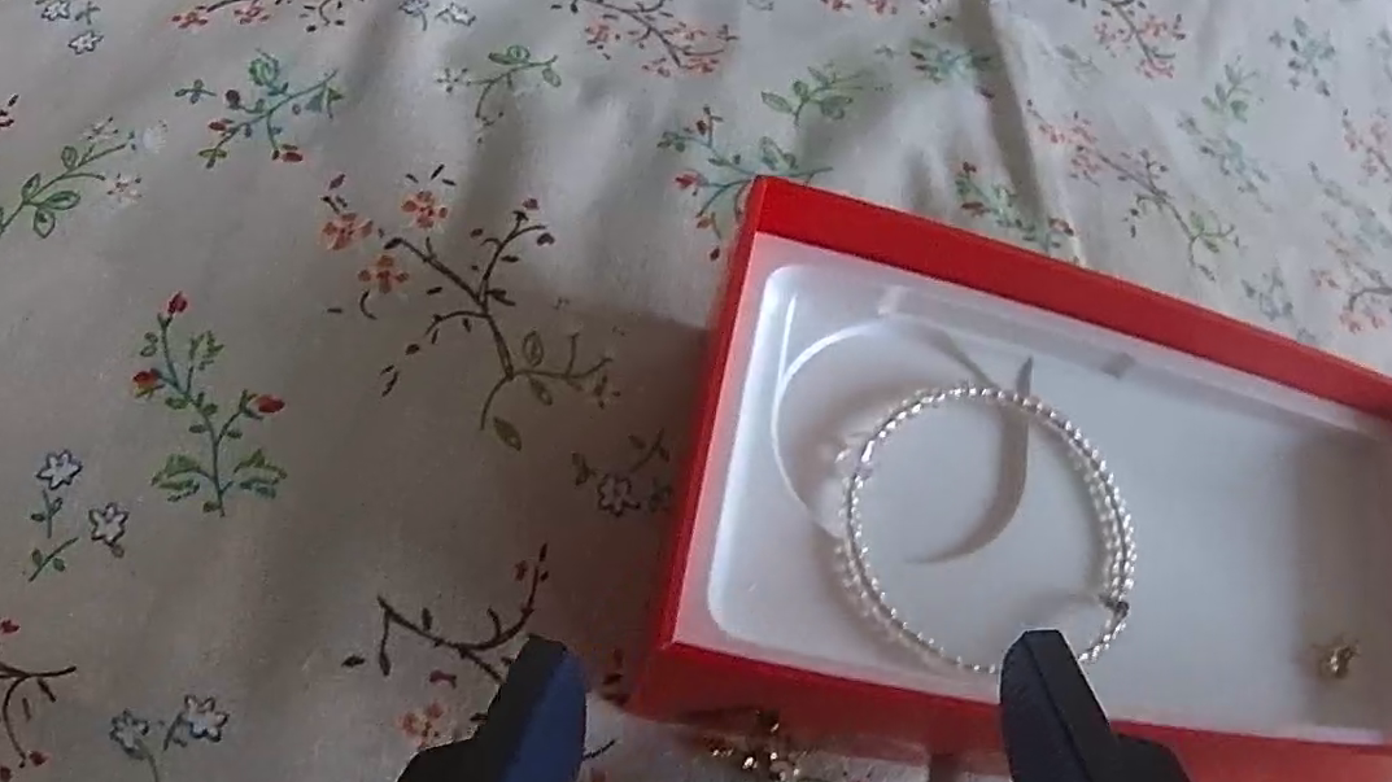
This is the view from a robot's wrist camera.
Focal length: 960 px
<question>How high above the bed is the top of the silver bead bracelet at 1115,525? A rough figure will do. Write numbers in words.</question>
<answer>Thirty-eight millimetres.</answer>
